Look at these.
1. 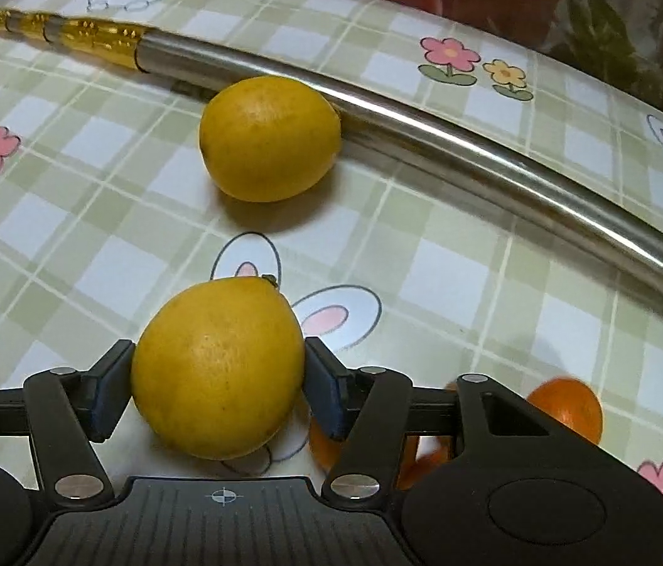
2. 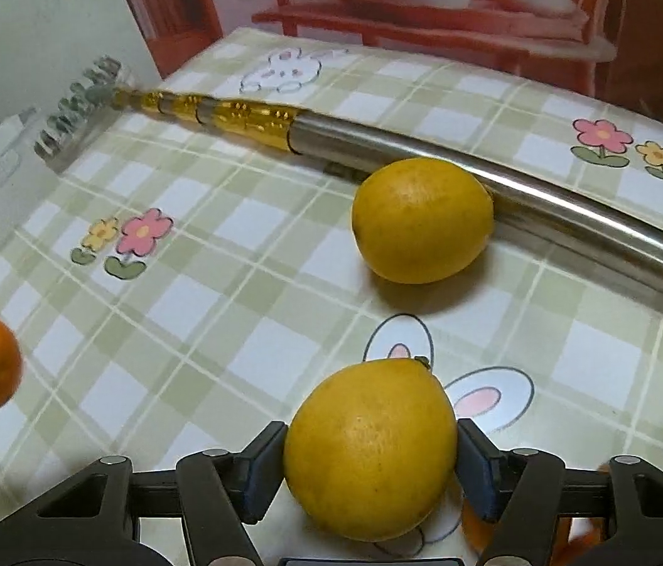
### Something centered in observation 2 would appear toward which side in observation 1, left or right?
left

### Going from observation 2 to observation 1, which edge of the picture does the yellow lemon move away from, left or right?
right

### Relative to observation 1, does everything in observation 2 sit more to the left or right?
right

